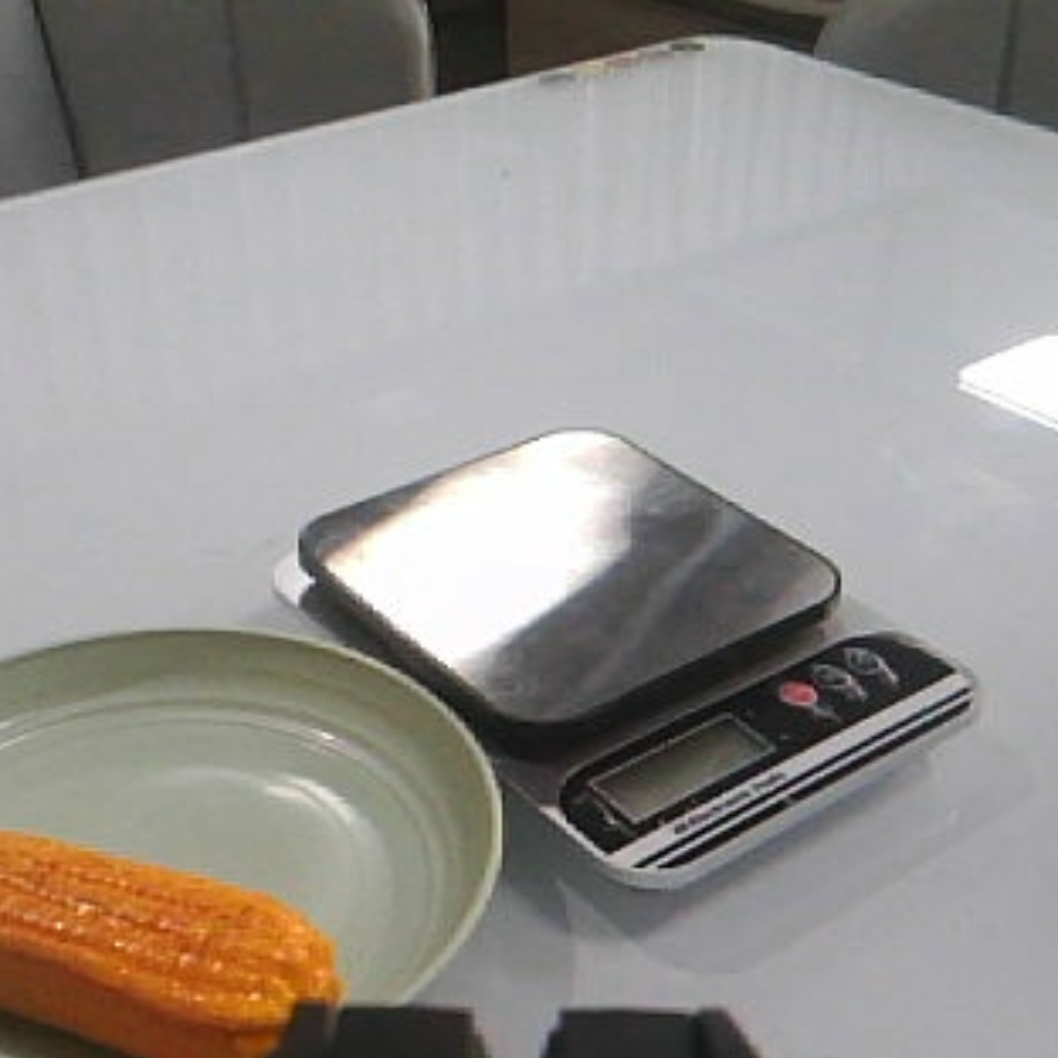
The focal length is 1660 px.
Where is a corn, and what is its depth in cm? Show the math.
Pixel: (89, 947)
Endpoints: (63, 1031), (116, 856)
Size in the image = √((116 - 63)² + (1031 - 856)²) = 183 px
True size ≈ 4.4 cm
Depth = focal length · true size / size in the image = 1660 · 4.4 / 183 = 39.9 cm
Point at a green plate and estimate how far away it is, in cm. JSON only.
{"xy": [391, 795], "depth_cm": 48.6}
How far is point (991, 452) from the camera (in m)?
0.676
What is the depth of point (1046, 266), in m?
0.826
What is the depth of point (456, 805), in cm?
46.8
